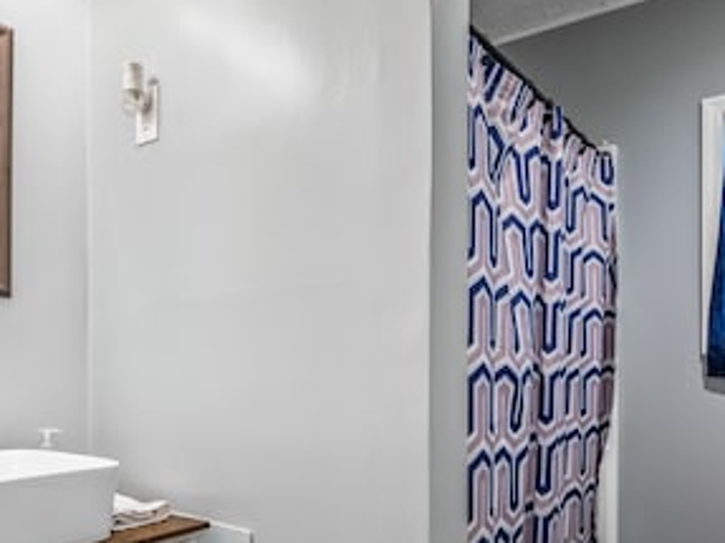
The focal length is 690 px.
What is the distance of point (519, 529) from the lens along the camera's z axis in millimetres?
1797

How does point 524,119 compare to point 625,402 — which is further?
point 625,402

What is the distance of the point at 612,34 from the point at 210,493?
2397 millimetres

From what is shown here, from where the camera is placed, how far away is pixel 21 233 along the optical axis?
1603 mm

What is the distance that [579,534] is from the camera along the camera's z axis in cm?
234

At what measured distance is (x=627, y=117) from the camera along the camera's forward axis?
280 cm

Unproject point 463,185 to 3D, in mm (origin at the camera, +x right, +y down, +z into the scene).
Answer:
(180, -149, 1303)

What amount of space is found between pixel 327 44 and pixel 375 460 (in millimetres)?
781

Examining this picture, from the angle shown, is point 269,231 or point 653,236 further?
point 653,236

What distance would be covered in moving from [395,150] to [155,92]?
0.67 m

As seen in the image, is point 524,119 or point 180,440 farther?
point 524,119

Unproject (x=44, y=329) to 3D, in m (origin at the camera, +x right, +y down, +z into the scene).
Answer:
(-0.77, 0.14, 1.62)

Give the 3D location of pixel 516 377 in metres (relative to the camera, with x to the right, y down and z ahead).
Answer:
(0.40, 0.28, 1.79)

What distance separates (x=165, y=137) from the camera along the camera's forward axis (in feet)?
5.18

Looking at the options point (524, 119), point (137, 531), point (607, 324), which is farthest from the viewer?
point (607, 324)

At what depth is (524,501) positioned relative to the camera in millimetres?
1838

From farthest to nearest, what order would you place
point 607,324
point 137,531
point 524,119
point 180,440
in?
point 607,324
point 524,119
point 180,440
point 137,531

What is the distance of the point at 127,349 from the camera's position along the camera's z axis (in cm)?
160

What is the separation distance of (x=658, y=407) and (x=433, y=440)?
178 centimetres

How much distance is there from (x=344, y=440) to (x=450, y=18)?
78cm

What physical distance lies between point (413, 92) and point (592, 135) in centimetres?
184

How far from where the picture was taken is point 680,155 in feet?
8.79

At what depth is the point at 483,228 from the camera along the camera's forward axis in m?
1.65
